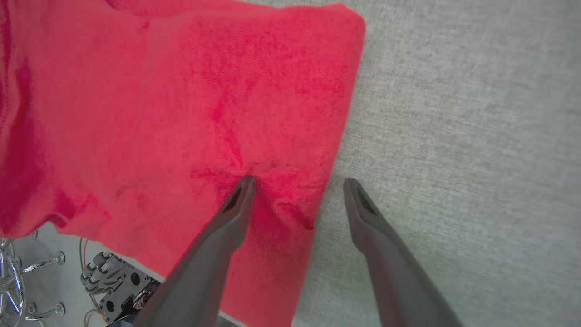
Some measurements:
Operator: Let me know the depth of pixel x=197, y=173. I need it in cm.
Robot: 12.2 cm
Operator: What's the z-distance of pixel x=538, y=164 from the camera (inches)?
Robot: 3.4 in
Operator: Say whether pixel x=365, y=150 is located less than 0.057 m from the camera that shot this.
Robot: No
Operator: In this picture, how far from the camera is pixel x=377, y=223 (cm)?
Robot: 7.9 cm
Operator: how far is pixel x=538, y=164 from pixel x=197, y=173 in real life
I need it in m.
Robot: 0.158 m
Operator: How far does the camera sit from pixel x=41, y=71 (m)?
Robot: 0.154 m
